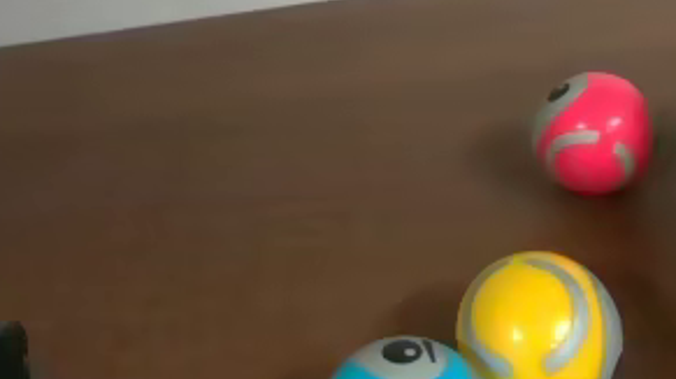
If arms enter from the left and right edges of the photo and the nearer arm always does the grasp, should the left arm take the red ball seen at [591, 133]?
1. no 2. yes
1.
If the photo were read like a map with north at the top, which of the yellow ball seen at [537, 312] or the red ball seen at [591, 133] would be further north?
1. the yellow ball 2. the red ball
2.
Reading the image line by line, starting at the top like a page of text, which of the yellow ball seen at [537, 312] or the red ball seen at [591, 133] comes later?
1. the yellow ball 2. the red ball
1.
